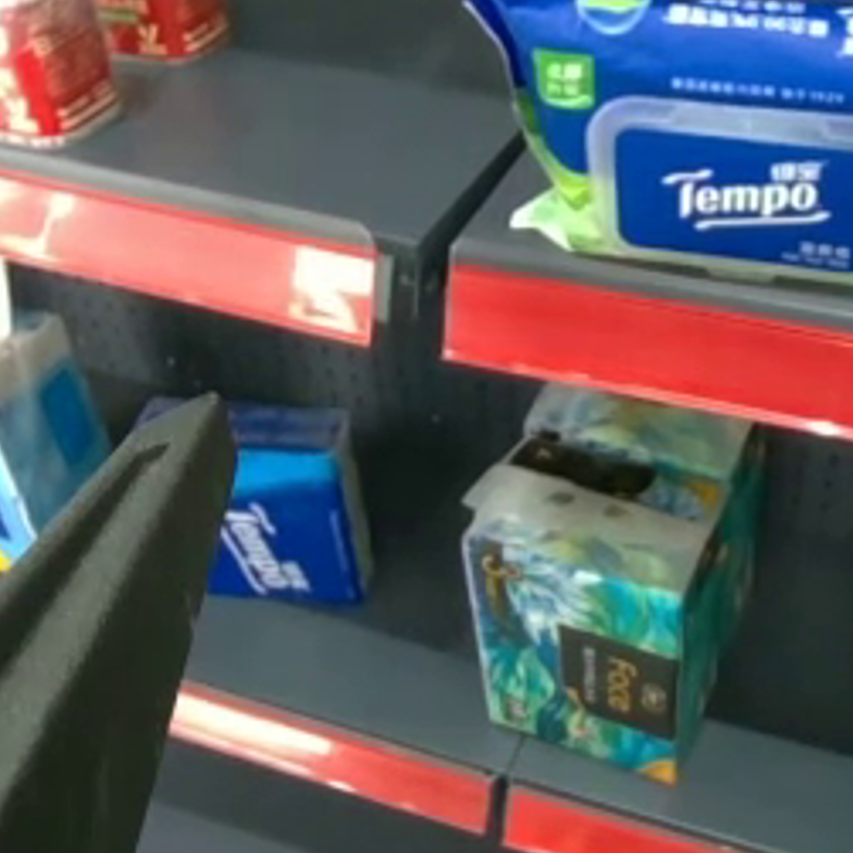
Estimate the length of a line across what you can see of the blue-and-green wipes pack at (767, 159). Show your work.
Actual size ≈ 9.2 cm
Edge pixels: (758, 272), (781, 1)
Size in pixels = sqrt((781 - 758)^2 + (272 - 1)^2) = 272 px
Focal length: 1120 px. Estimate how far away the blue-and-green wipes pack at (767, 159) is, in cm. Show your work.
Distance from the camera = focal length * actual size / size in pixels = 1120 * 9.2 / 272 = 37.9 cm
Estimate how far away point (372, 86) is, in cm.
53.4
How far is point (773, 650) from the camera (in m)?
0.76
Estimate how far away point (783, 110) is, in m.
0.36
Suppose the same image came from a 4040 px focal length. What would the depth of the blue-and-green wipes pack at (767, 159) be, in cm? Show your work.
Distance from the camera = focal length * actual size / size in pixels = 4040 * 9.2 / 272 = 136.6 cm
